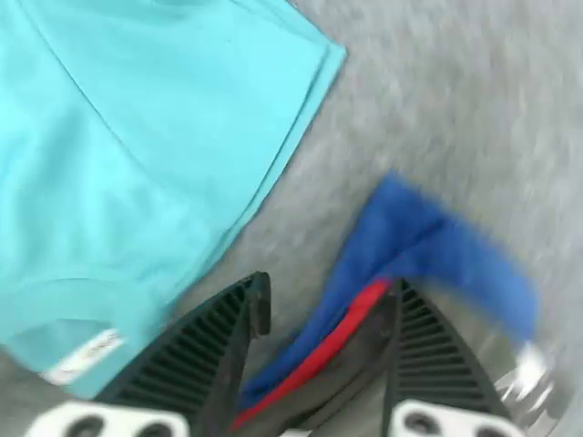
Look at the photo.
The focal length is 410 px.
Tell me if pixel (86,138) is nearer to the camera than 20 inches. (Y/N) Answer: Y
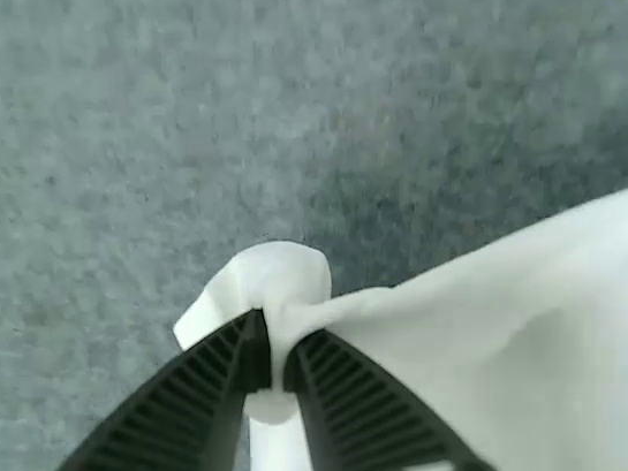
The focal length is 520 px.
Tell me if pixel (156,113) is nearer to the camera than 4 inches. (Y/N) Answer: N
